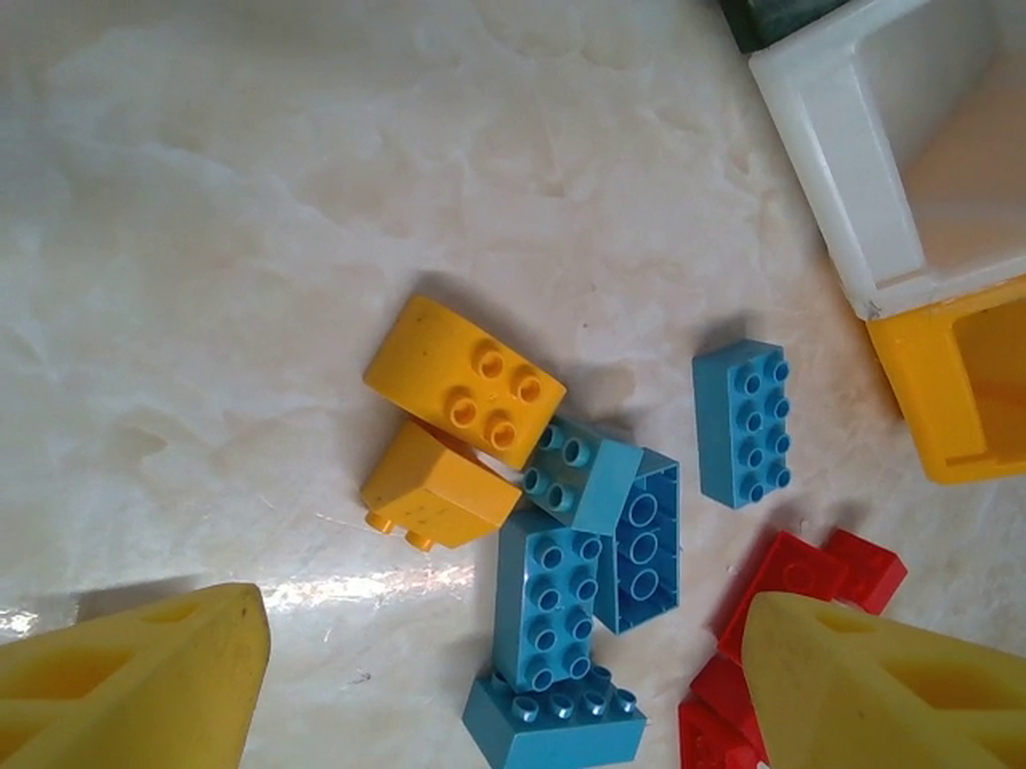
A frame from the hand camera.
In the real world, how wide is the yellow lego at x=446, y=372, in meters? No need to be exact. Around 0.03 meters, I'd say.
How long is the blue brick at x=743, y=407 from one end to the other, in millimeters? I'd guess 65 millimeters.
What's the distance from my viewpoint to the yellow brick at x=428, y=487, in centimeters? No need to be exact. I'd estimate 18 centimeters.
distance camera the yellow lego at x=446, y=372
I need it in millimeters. I'd say 185 millimeters.
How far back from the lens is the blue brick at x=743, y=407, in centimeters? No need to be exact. 25 centimeters, roughly.
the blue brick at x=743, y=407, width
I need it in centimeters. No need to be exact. Close to 4 centimeters.
